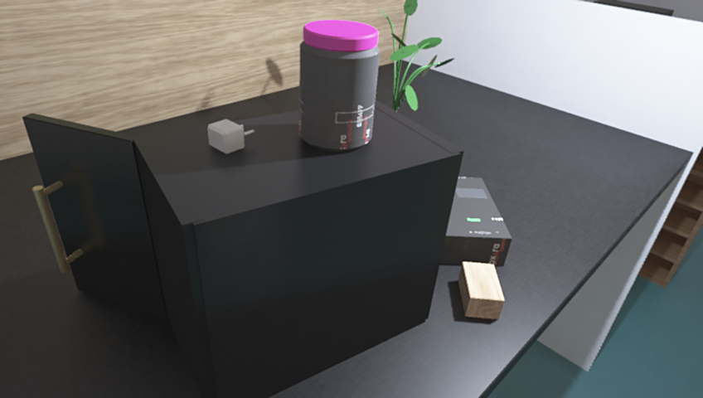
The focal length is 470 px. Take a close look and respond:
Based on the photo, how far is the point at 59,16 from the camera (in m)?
0.977

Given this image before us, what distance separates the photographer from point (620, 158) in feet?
4.002

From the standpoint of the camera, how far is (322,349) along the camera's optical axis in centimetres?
58.7

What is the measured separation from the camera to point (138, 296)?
0.661 metres

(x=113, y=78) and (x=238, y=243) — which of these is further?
(x=113, y=78)

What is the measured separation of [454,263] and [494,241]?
76 millimetres

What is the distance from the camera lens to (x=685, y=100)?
1260 millimetres

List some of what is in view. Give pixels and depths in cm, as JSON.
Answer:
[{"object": "block", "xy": [480, 290], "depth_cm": 70.2}, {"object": "charger", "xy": [227, 136], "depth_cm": 49.7}, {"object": "jar", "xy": [337, 84], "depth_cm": 48.5}]

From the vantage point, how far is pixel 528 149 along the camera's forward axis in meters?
1.230

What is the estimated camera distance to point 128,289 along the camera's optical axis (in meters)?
0.660

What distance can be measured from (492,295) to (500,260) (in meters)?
0.130

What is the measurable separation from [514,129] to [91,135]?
1.106 meters

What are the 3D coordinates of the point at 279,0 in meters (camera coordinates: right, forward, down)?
(-0.203, 1.343, -0.562)

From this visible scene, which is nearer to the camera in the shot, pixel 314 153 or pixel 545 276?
pixel 314 153

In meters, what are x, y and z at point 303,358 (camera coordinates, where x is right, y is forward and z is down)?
(-0.059, 0.574, 0.193)

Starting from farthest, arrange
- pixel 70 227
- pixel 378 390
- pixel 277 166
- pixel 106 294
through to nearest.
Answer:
pixel 106 294, pixel 70 227, pixel 378 390, pixel 277 166

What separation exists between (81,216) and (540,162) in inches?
39.16

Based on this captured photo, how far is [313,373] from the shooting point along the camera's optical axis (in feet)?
1.975
